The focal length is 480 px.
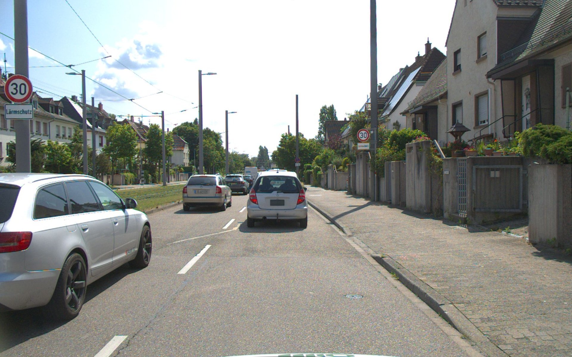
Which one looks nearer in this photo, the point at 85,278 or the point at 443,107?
the point at 85,278

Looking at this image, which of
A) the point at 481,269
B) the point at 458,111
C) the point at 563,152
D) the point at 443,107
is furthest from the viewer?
the point at 443,107

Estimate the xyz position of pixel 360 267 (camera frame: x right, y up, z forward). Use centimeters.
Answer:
(117, -146, 802)

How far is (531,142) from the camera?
30.9ft

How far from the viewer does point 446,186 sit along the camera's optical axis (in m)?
14.5

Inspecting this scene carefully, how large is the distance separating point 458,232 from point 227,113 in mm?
50244

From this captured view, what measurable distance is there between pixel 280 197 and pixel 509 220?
19.5ft

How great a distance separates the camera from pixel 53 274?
4641mm

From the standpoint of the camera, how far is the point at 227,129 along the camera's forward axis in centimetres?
5950

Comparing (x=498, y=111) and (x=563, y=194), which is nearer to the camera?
(x=563, y=194)

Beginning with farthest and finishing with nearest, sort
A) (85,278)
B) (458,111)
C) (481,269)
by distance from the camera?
(458,111) → (481,269) → (85,278)

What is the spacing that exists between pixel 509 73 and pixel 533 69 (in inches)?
32.9

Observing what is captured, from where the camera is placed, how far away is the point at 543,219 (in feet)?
30.0

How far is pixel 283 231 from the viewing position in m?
12.9

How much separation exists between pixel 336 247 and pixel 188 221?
6.36 meters

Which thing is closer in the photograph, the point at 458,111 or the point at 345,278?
the point at 345,278

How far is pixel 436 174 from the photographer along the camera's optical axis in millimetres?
15729

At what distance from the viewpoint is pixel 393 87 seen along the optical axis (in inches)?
2018

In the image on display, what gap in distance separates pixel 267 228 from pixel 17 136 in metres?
51.4

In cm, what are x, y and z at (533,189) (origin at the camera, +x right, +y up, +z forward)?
(481, -26, 952)

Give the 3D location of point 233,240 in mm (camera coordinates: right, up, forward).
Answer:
(-1299, -1412, 10915)

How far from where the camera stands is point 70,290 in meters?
4.91

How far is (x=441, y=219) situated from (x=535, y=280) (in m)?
7.49
